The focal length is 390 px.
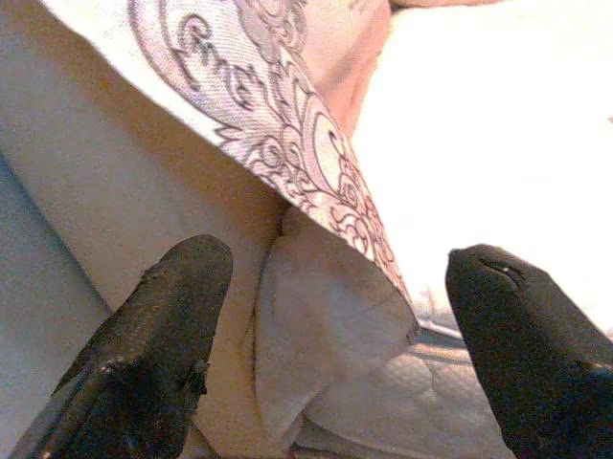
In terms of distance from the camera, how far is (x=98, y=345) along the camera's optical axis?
6.1cm

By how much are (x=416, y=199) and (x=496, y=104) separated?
0.25 metres

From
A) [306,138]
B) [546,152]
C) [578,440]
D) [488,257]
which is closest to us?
[578,440]

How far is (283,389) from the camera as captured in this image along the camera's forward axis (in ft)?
1.19

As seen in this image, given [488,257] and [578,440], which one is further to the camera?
[488,257]

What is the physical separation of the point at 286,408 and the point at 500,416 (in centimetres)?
32.9

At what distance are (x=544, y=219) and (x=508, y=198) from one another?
40mm

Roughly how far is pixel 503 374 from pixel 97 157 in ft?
0.59

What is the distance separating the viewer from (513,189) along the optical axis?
0.42m

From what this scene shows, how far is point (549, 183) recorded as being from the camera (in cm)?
41.6

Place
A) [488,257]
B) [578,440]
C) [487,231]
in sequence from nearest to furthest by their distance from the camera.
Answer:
[578,440]
[488,257]
[487,231]

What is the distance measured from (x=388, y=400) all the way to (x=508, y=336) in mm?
332

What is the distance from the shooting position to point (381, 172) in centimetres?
47.3

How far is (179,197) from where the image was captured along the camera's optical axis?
206 mm

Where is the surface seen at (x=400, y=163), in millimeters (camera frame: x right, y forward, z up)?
(108, 481, 82)

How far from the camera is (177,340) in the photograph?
0.07 meters

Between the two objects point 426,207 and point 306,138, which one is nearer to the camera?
point 306,138

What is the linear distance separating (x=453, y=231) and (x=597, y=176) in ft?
0.57

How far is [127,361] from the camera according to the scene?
0.190 feet

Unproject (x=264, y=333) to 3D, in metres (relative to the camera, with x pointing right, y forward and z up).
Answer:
(-0.042, 0.341, -0.090)

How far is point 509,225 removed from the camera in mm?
387

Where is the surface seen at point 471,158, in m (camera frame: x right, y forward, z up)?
(0.190, 0.467, 0.086)

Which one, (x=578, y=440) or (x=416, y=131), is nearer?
(x=578, y=440)
